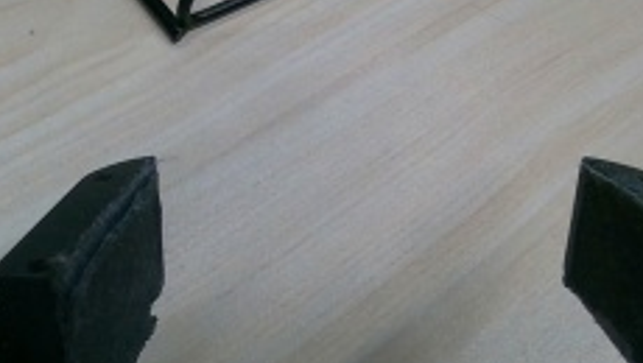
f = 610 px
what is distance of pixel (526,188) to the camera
156 mm
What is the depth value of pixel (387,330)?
132 mm
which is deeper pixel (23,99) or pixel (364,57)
Pixel (364,57)
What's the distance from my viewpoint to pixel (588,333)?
140 mm
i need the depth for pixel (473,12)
183 mm
